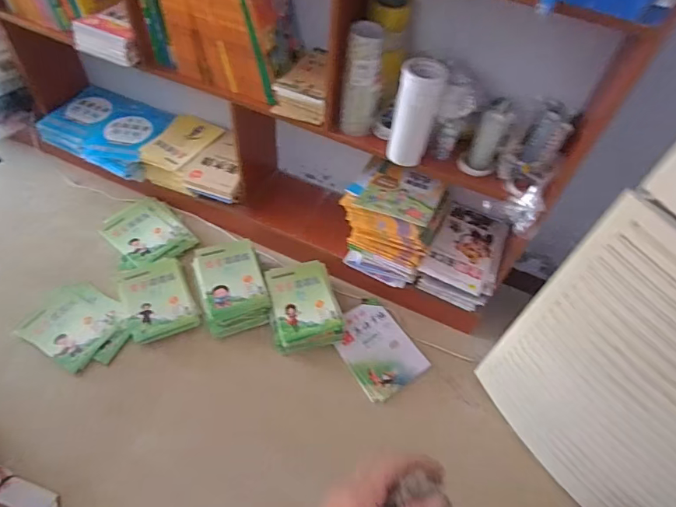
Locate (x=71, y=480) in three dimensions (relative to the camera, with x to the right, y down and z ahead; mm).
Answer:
(-725, 616, 1202)

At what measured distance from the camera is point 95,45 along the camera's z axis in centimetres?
135.8

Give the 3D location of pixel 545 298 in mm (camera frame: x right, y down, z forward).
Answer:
(499, 109, 1063)

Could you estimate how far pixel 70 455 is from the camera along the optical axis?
1.233 meters

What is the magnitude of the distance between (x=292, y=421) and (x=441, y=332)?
0.621m

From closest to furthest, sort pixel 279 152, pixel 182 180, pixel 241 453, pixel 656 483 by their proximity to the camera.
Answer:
pixel 656 483 < pixel 241 453 < pixel 182 180 < pixel 279 152

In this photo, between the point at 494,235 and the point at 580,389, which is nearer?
the point at 580,389

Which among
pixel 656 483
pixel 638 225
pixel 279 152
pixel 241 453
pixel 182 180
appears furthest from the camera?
pixel 279 152

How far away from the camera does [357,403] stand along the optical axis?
142.9cm

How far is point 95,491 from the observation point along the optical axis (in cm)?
120.4

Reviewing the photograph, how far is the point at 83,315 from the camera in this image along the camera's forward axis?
1438 mm

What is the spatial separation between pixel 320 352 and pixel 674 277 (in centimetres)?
100.1

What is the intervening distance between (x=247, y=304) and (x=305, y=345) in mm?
237

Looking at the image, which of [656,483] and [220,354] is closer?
[656,483]

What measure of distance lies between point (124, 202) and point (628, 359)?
1870 millimetres

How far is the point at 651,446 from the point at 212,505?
3.845 feet

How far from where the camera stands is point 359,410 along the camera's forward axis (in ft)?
4.656

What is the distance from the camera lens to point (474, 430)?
1.459 metres

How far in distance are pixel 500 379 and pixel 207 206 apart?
1234 mm

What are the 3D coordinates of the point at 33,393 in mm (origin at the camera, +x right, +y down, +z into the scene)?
(-895, 412, 1297)

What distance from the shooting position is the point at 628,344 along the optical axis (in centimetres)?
92.4

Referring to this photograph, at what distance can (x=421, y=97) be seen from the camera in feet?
3.416

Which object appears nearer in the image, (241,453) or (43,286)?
(241,453)
